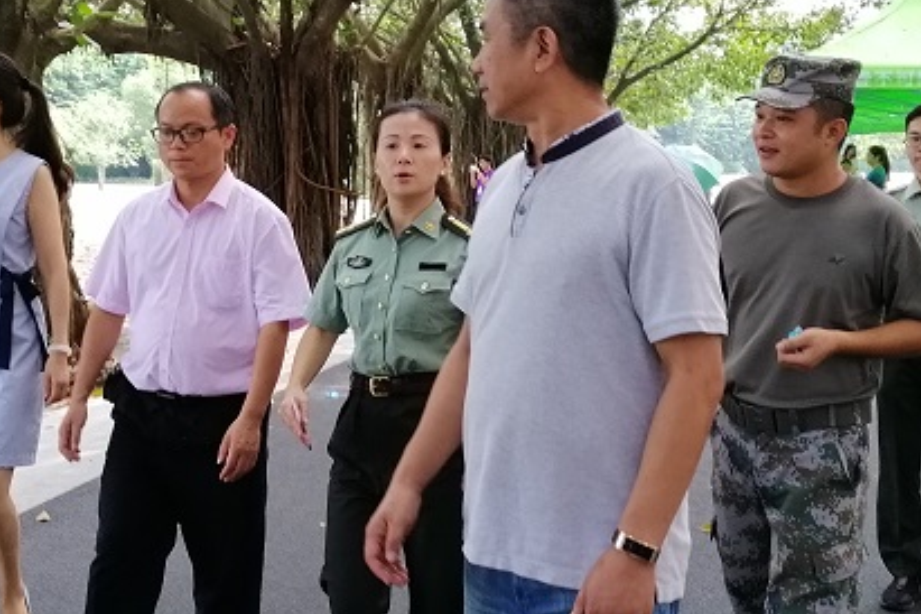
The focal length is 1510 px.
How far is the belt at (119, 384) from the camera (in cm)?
392.0
